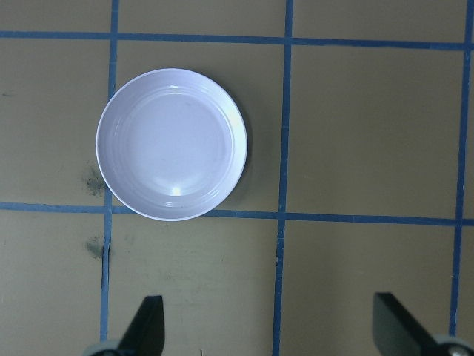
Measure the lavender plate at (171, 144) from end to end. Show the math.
Physical span ≈ 19.7 cm
Endpoints: (171, 68), (171, 220)
Span in the image = 220 − 68 = 152 px
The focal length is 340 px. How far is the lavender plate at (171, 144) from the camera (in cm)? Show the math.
Distance from the camera = focal length × physical span / span in the image = 340 × 19.7 / 152 = 44.1 cm
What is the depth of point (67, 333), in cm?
47.6
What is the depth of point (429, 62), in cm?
46.0
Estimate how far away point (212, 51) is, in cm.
46.7
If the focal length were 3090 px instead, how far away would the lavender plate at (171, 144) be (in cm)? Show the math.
Distance from the camera = focal length × physical span / span in the image = 3090 × 19.7 / 152 = 400.5 cm
